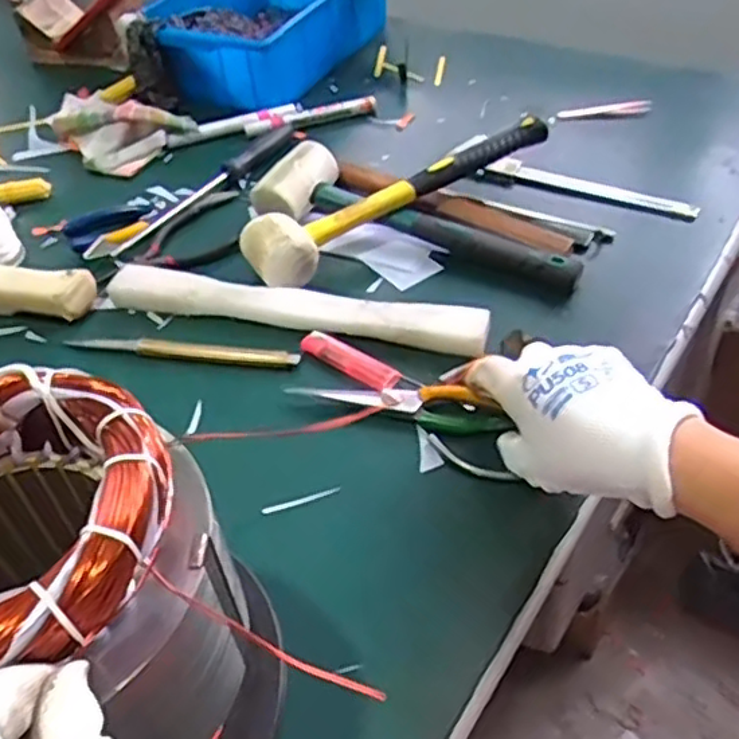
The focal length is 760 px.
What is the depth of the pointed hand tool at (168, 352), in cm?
56.3
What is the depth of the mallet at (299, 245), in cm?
62.7
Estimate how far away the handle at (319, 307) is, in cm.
58.0
